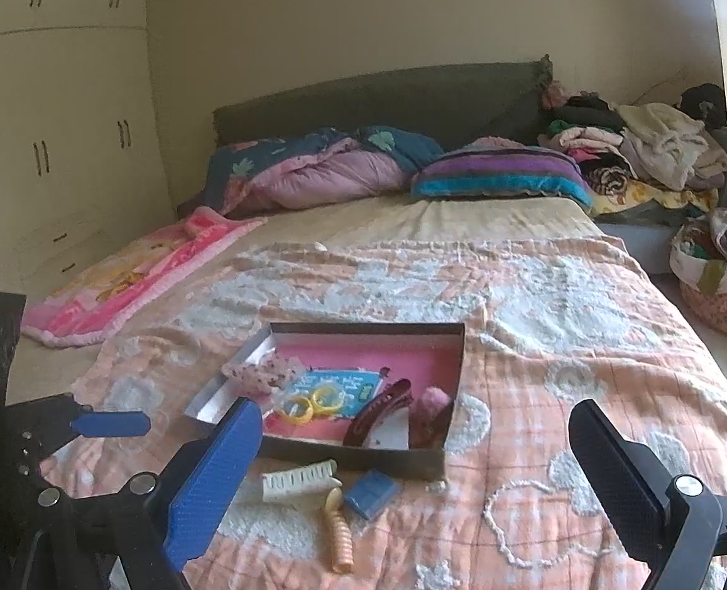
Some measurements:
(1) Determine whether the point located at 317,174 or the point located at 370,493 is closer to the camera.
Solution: The point located at 370,493.
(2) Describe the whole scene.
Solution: A bed with a dark headboard is covered by an orange and white patterned blanket, with bedding and a striped pillow near the head. An open shallow box with a pink inside holds small accessories, and a few more small items lie in front of it. There are pale cupboards on the left, a pile of clothes on the right, and gripper parts at the edges of the view.
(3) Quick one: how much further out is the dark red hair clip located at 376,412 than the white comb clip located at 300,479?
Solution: Approximately 6.3 cm.
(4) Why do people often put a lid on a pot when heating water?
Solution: A lid keeps the heat in, so the water boils sooner.
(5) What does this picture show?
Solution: It shows a bedroom where an open box of small accessories sits on a bed, seen from behind a gripper.
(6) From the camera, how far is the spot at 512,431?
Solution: Approximately 34.6 cm.
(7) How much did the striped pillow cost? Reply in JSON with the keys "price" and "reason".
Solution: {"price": null, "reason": "The photo doesn't show what the pillow cost."}
